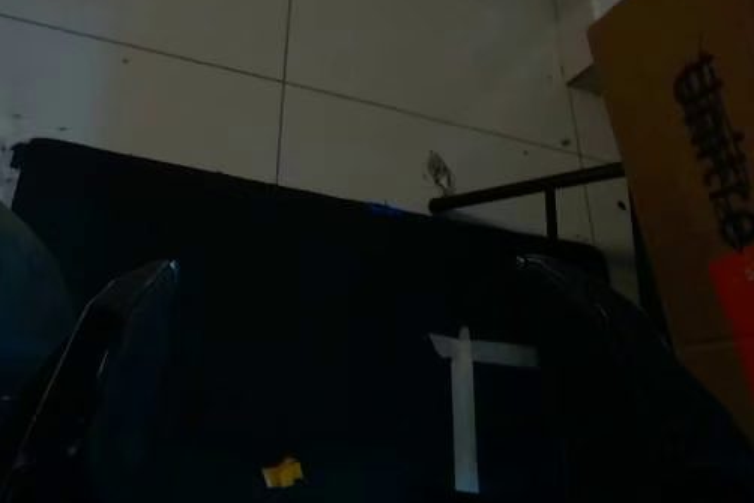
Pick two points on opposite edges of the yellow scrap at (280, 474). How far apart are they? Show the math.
True size ≈ 4.6 cm
Opposite edges: (265, 482), (300, 466)
Size in pixels = √((300 - 265)² + (482 - 466)²) = 38 px
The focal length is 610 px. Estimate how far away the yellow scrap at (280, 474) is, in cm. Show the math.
Distance from the camera = focal length × true size / size in pixels = 610 × 4.6 / 38 = 73.8 cm
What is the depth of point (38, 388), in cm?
7.1
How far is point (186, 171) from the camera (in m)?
0.850
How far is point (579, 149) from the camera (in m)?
1.091
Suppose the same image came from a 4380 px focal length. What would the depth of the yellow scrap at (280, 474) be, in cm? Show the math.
Distance from the camera = focal length × true size / size in pixels = 4380 × 4.6 / 38 = 530.2 cm
